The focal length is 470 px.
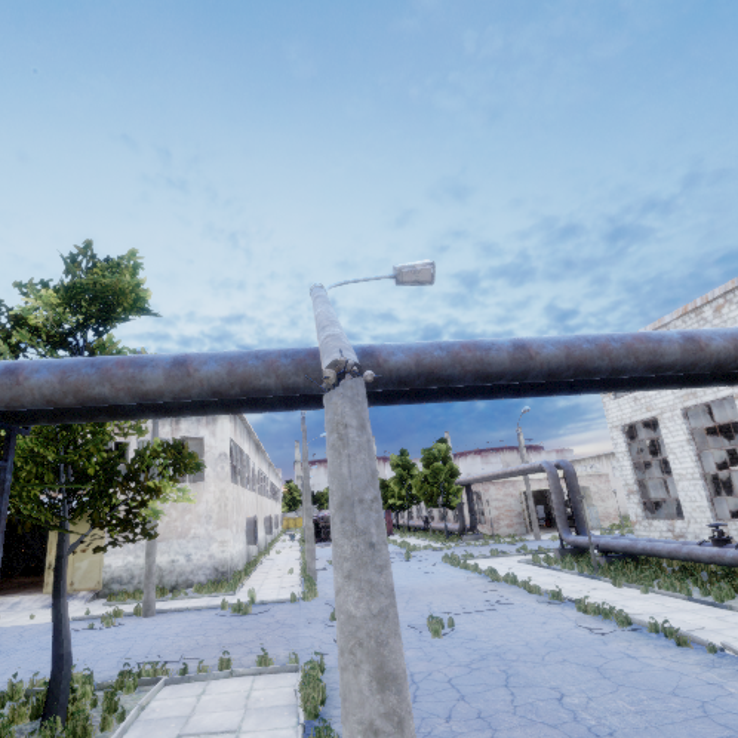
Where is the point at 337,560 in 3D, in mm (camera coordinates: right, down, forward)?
(-257, 1458, 3600)

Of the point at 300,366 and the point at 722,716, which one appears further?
the point at 722,716

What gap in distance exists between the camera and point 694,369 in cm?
641

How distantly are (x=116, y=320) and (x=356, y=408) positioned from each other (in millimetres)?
8233

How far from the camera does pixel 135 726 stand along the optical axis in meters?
8.18

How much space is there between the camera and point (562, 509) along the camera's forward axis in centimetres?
2691

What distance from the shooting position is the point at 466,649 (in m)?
11.7

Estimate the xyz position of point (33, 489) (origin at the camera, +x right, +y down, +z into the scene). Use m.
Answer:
(-6.20, 2.23, 8.25)

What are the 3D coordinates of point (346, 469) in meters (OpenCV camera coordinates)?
(-0.20, 0.81, 3.84)

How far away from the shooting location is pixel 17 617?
63.3ft

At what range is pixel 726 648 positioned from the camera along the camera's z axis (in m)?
10.7

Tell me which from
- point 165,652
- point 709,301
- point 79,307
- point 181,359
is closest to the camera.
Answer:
point 181,359

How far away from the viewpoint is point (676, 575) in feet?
62.4

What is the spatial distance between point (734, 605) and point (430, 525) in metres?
35.0

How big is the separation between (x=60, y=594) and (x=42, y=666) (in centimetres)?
556

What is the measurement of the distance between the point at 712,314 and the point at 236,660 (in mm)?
23199

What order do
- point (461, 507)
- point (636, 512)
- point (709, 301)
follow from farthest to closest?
point (461, 507) > point (636, 512) > point (709, 301)

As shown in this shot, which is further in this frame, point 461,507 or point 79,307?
point 461,507

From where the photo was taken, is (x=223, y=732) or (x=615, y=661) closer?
(x=223, y=732)

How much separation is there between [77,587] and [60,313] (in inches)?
789

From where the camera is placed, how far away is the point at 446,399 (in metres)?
6.84

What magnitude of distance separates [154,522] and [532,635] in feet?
46.9

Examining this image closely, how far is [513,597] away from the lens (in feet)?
57.5
